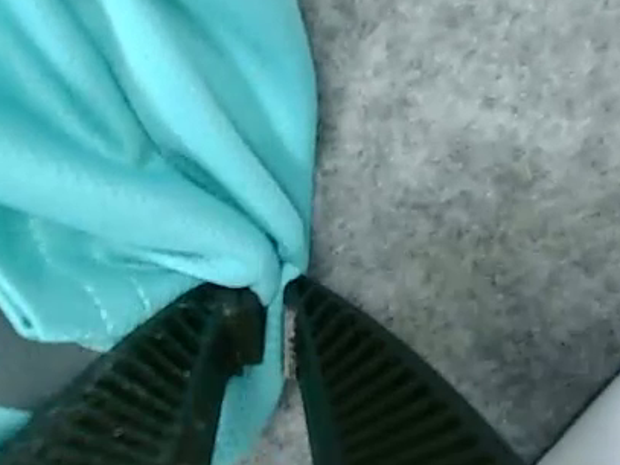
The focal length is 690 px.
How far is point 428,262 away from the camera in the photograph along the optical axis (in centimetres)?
12.7

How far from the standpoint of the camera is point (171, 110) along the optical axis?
10.6 cm

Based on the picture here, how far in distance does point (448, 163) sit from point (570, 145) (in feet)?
0.069

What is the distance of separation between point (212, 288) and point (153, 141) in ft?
0.091

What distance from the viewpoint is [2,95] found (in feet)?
0.336

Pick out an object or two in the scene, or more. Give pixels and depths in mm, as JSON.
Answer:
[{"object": "teal shirt", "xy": [92, 69], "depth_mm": 104}]

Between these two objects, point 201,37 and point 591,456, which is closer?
point 201,37

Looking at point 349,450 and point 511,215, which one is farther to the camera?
point 511,215

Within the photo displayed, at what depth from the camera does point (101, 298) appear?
0.119 metres

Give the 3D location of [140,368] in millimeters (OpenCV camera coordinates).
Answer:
(-25, 20, 103)

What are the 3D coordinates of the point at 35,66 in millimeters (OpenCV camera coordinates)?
(-41, -25, 103)

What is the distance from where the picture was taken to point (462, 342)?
0.133 m

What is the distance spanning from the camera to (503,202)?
12.3 centimetres

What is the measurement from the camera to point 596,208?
12.4 cm

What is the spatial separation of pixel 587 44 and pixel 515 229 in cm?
3.4

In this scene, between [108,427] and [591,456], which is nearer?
[108,427]

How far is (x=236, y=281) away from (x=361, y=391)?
30 millimetres

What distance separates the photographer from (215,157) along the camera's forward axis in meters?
0.109
